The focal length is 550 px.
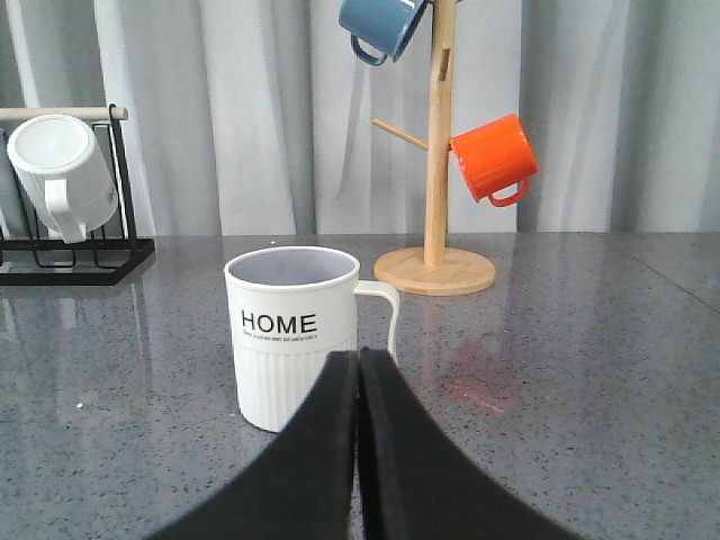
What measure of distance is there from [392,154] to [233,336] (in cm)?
47.8

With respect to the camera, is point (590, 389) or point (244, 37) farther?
point (244, 37)

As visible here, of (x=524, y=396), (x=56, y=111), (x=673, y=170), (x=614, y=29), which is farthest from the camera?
(x=673, y=170)

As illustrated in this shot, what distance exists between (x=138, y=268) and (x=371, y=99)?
35.9 centimetres

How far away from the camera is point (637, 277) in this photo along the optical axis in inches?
23.87

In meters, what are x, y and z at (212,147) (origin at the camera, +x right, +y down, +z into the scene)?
(-0.200, -0.151, 0.771)

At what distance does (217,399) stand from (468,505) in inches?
13.42

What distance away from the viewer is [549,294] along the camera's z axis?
22.03 inches

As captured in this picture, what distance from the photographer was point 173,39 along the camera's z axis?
73.1cm

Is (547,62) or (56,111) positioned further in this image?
(547,62)

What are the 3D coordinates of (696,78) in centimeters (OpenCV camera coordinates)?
(43.8, -23.0, 71.8)

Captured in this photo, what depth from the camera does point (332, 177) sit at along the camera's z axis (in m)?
0.77

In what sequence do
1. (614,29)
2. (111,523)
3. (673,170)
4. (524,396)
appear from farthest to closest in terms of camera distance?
1. (673,170)
2. (614,29)
3. (524,396)
4. (111,523)

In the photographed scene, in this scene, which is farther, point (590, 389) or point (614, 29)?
point (614, 29)

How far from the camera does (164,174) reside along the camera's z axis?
77.0 centimetres

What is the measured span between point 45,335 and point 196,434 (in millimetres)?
219

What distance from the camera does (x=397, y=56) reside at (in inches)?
21.90

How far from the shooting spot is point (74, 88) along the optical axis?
74.4 centimetres

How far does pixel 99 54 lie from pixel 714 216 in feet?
2.85

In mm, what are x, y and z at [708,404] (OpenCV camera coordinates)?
(233, 98, 370)

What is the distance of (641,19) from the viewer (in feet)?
2.35

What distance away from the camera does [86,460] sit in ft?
1.03

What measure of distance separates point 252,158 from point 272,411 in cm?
49.0
